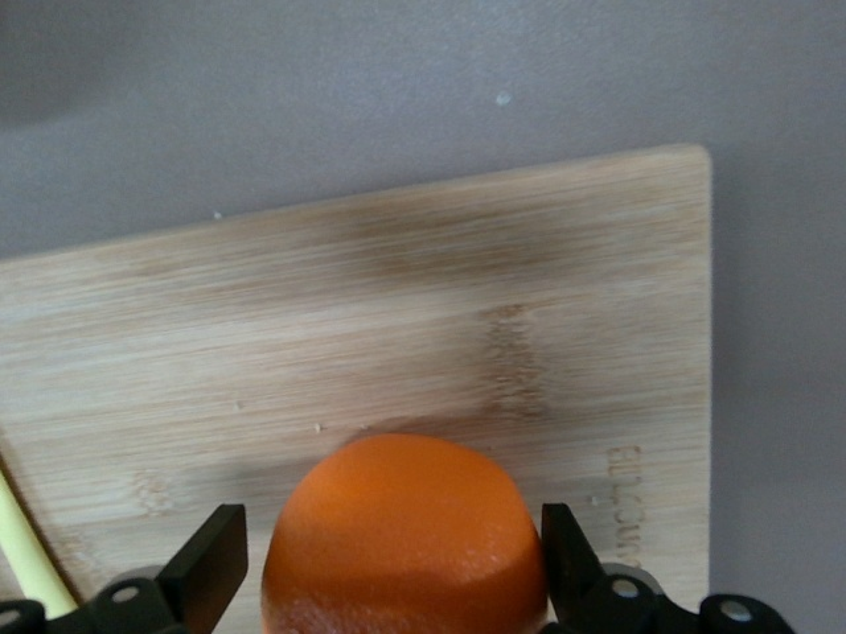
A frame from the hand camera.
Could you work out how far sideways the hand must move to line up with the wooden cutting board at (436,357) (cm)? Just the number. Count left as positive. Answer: -1.3
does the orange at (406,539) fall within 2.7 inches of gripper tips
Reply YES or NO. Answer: YES
